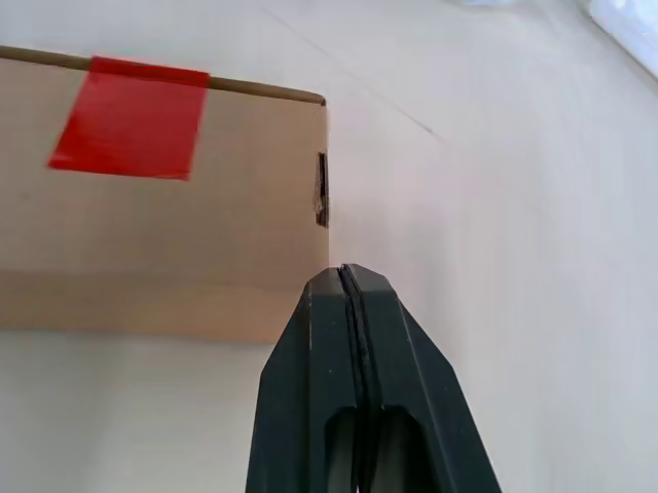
The distance from the camera to the box seen at (166, 236) is eleven centimetres.
The range from the camera to the spot at pixel (61, 238) is ten centimetres.
Between the spot at pixel (32, 157) and the spot at pixel (382, 414), the greater distance from the camera belongs to the spot at pixel (32, 157).
From where the picture was taken, the spot at pixel (22, 161) is about eleven centimetres away.
Measured from the camera, the spot at pixel (45, 63) is thirteen centimetres away.
